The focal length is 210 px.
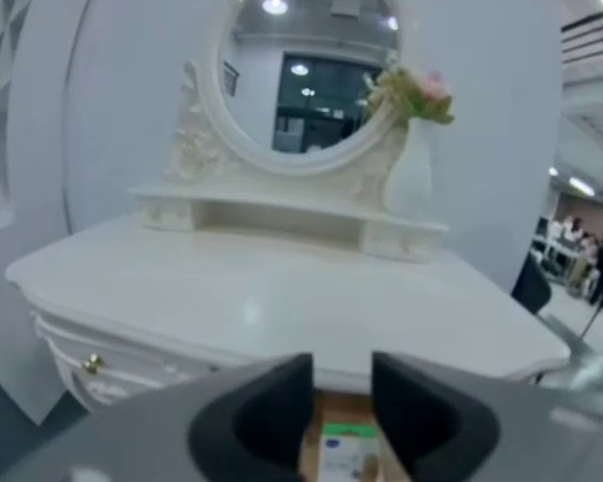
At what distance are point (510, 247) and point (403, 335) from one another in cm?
68.2

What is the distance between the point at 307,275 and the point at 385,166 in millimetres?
319

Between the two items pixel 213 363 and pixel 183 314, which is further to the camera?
pixel 183 314

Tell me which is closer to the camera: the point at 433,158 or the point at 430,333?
the point at 430,333

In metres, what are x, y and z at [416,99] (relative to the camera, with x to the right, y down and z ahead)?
(0.205, -0.270, 0.324)

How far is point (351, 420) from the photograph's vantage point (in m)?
0.221

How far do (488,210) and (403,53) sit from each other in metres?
0.508

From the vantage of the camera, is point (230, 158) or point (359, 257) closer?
point (359, 257)

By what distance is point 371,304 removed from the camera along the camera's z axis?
0.876ft

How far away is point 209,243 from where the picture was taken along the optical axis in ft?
1.384

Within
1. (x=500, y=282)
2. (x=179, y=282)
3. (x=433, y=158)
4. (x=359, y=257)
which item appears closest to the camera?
(x=179, y=282)

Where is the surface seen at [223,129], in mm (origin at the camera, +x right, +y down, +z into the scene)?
(-193, -266, 483)

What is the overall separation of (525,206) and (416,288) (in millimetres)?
608

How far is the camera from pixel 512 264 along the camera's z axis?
1.783 feet

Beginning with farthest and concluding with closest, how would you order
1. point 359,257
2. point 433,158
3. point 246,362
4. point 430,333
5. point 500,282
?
1. point 500,282
2. point 433,158
3. point 359,257
4. point 430,333
5. point 246,362

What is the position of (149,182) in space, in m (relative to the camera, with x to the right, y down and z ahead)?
(-0.449, -0.172, 0.574)

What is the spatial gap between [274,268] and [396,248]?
244mm

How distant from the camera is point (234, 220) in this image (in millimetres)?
540

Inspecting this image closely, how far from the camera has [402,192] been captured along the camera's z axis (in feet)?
1.267

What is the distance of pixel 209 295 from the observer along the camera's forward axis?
263mm

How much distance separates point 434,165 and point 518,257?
49.9cm

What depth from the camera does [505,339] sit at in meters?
0.186

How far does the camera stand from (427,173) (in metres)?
0.375
